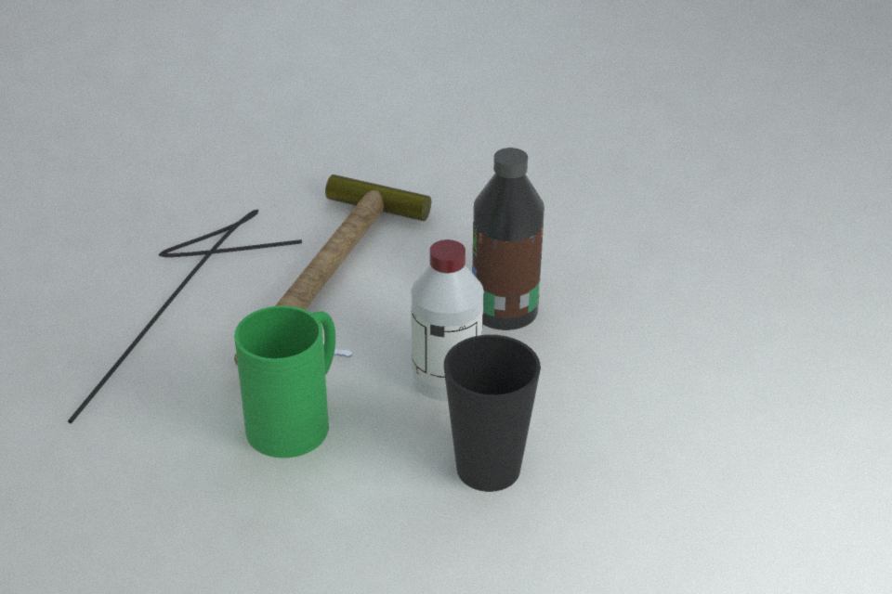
Give the 3D distance separating the mug seen at (x=286, y=383) and the hammer seen at (x=351, y=230). 0.31 m
What width must the gripper clear to close on the mug seen at (x=286, y=383)? 0.07 m
How long is it, the mug seen at (x=286, y=383)? 0.13 m
I'd like the distance from the camera to the hammer. 1.35 m
